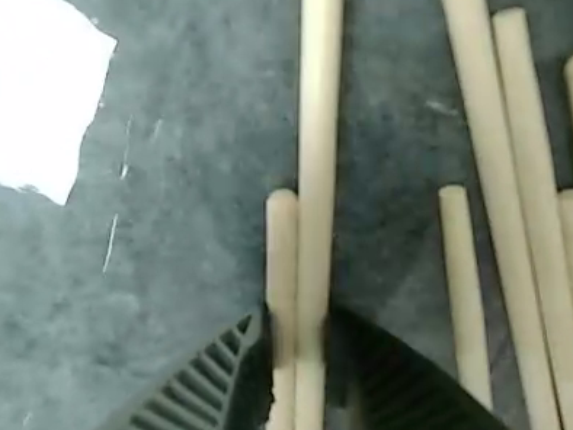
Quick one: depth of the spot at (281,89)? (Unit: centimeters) 10.3 centimeters
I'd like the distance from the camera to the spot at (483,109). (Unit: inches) 3.9 inches
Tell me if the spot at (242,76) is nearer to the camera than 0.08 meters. no
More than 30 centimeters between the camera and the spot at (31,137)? no
